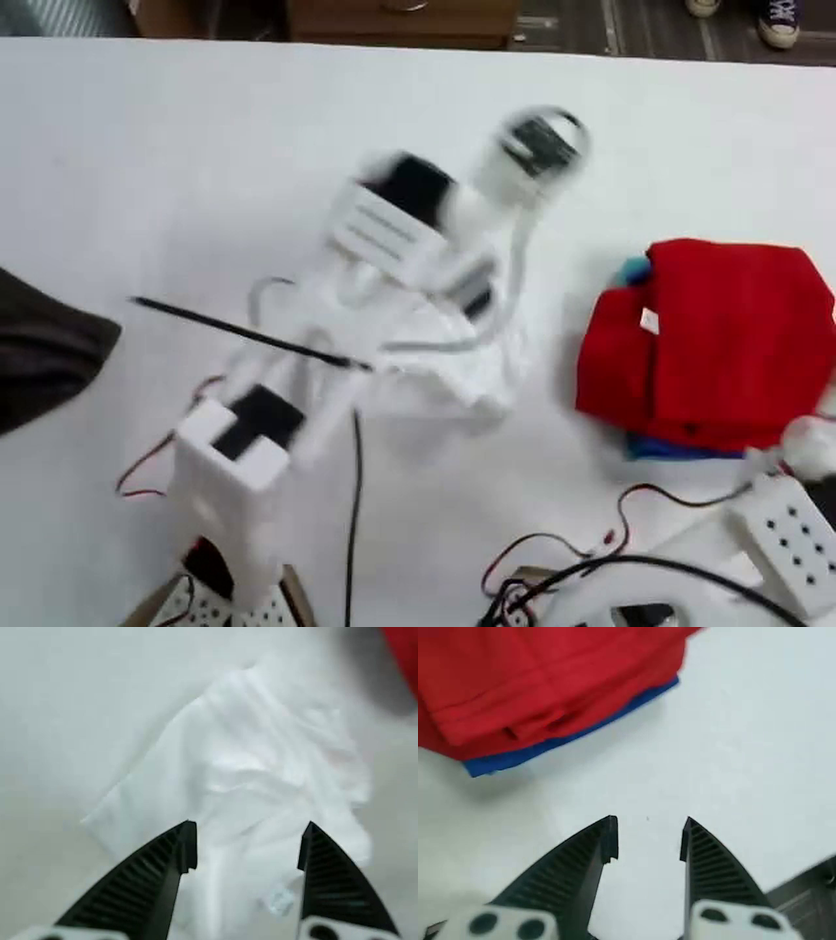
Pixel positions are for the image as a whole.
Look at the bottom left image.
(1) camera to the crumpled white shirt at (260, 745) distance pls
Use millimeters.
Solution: 225 millimeters.
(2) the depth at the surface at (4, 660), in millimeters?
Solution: 227 millimeters.
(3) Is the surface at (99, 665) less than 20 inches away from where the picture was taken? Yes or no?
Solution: Yes.
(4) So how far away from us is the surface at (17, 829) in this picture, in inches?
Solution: 9.9 inches.
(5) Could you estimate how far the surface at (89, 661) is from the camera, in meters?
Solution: 0.222 meters.
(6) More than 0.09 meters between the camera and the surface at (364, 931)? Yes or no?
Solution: No.
